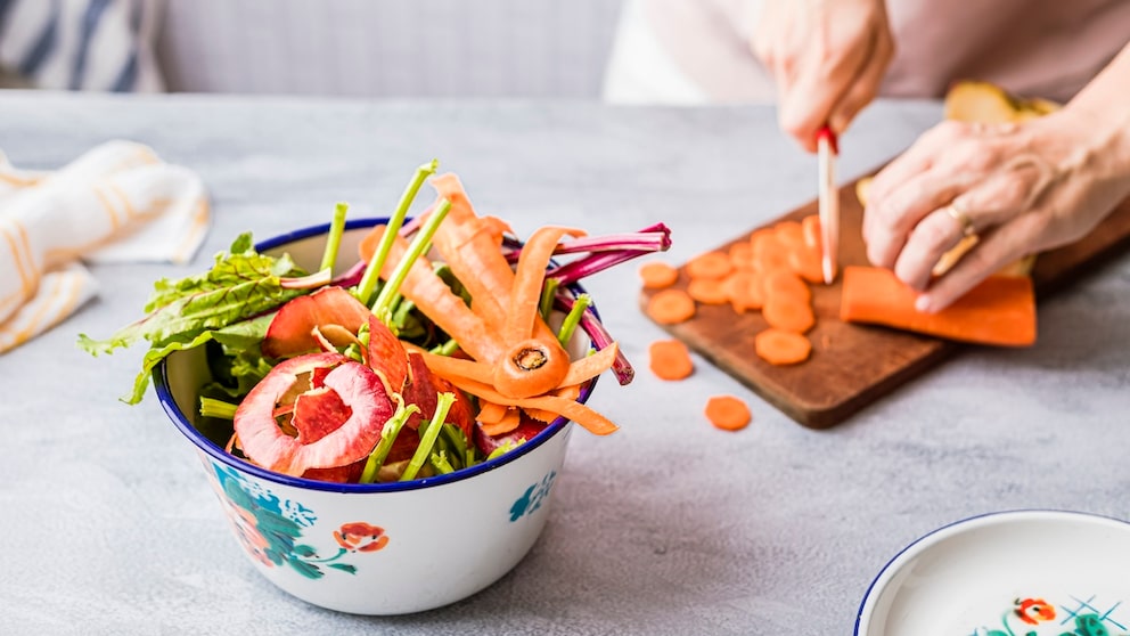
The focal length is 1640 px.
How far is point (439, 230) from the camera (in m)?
0.715
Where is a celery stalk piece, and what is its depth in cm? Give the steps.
Position in the image: (392, 233)
Edges: (359, 300), (432, 160)
Apparent size = sqrt((432 - 359)^2 + (300 - 160)^2) = 158 px
True size: about 6.8 cm
Distance = focal length * true size / apparent size = 1640 * 6.8 / 158 = 70.6 cm
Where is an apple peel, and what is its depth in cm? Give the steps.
Position in the image: (314, 417)
Edges: (238, 437), (387, 394)
Apparent size = sqrt((387 - 238)^2 + (437 - 394)^2) = 155 px
True size: about 5.9 cm
Distance = focal length * true size / apparent size = 1640 * 5.9 / 155 = 62.4 cm
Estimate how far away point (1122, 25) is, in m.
1.057
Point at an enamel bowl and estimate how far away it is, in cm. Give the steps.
Position in the image: (376, 516)
Edges: (157, 397), (520, 557)
Apparent size = sqrt((520 - 157)^2 + (557 - 397)^2) = 397 px
True size: about 15.7 cm
Distance = focal length * true size / apparent size = 1640 * 15.7 / 397 = 64.9 cm
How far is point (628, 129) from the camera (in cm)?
105.9
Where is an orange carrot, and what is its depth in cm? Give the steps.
Position in the image: (951, 323)
Edges: (842, 298), (1033, 318)
Apparent size = sqrt((1033 - 842)^2 + (318 - 298)^2) = 192 px
True size: about 10.0 cm
Distance = focal length * true size / apparent size = 1640 * 10.0 / 192 = 85.4 cm
